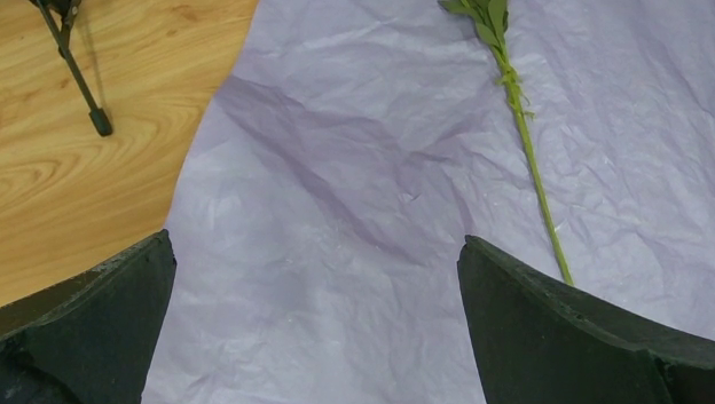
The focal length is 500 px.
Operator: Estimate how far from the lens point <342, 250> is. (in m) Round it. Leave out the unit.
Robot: 0.32
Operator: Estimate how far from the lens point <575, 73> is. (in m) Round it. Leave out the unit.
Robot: 0.38
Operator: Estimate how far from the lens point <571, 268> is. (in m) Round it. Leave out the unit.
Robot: 0.36
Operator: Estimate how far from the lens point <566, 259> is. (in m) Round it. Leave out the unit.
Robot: 0.36
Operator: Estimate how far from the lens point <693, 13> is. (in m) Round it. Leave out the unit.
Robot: 0.38
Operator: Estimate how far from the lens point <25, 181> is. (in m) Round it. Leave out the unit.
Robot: 0.37
